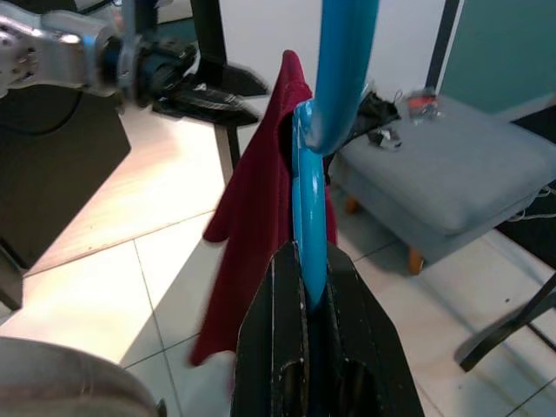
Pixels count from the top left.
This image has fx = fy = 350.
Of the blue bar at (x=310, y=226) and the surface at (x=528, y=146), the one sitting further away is the surface at (x=528, y=146).
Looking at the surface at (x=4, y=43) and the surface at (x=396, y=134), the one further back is the surface at (x=396, y=134).
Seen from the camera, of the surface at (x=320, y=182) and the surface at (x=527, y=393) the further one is the surface at (x=527, y=393).
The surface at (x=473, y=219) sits 34.0in from the camera.
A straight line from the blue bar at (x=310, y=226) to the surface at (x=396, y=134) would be 41.4in long.
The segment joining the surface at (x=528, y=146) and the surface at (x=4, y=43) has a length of 47.3in.
